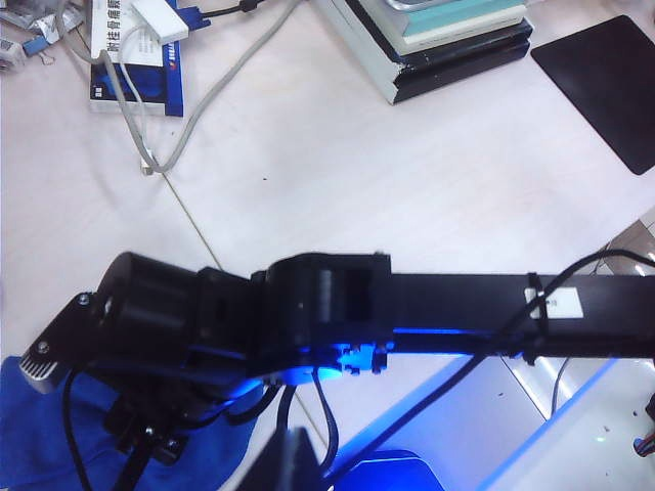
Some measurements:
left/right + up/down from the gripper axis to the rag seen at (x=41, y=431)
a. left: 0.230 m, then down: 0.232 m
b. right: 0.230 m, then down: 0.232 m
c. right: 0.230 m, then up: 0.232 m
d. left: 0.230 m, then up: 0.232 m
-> a
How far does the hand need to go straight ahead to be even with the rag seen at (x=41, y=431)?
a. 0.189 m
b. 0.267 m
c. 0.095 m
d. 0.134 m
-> a
